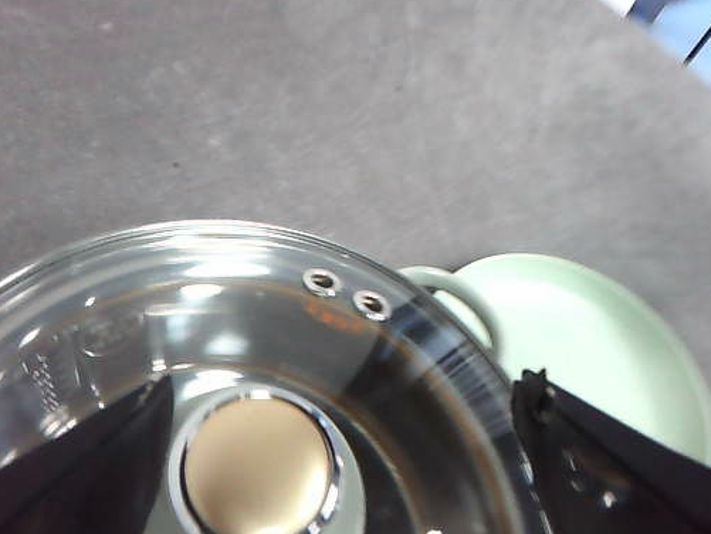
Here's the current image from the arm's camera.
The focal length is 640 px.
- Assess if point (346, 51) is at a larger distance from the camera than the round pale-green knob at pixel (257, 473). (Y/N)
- Y
